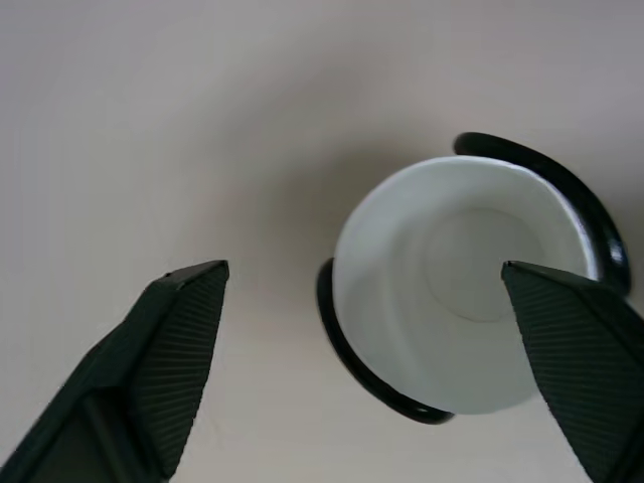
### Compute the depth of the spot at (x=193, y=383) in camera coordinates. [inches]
3.0 inches

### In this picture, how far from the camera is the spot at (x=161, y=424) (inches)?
2.6 inches

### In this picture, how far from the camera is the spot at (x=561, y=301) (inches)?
3.1 inches

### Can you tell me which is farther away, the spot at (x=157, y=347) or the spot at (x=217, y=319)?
The spot at (x=217, y=319)

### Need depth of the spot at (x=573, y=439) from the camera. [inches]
3.0 inches

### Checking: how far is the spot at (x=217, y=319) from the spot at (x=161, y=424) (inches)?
1.3 inches

